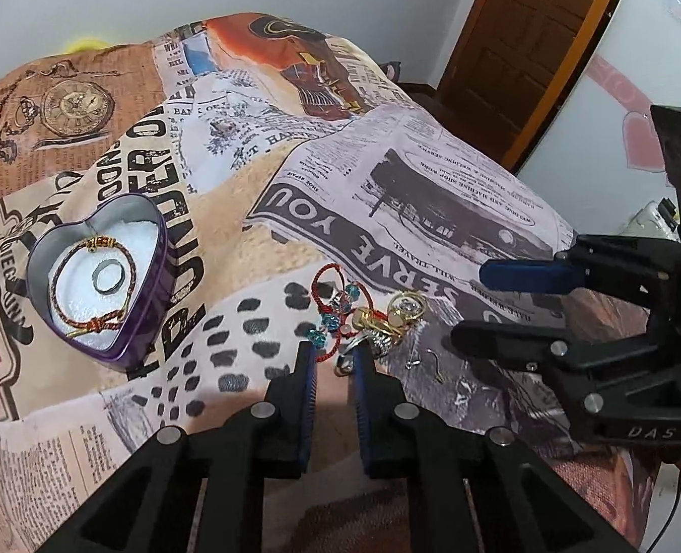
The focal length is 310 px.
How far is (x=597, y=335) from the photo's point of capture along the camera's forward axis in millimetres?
166

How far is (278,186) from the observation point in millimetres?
178

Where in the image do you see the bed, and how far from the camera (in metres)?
(436, 191), 0.240 metres

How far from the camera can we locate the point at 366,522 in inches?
3.24

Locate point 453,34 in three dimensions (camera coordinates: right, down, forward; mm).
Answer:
(751, -1588, 1470)

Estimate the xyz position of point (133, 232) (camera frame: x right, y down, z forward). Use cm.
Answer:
(-12.5, -2.6, 15.5)

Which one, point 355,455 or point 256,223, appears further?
point 256,223

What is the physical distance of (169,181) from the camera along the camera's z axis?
0.662ft

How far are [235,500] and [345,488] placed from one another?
6.0cm

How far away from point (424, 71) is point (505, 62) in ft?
2.02

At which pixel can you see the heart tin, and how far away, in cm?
(99, 277), 13.6 cm

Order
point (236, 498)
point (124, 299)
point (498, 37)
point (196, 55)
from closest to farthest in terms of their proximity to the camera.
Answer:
point (236, 498)
point (124, 299)
point (196, 55)
point (498, 37)

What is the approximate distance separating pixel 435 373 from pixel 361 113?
0.31m

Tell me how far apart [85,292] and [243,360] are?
107 mm

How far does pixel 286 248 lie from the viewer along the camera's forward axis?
153 mm

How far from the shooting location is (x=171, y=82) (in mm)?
395

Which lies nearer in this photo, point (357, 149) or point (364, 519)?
point (364, 519)

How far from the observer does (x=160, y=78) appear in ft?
1.29

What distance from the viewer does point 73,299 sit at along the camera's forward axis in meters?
0.12
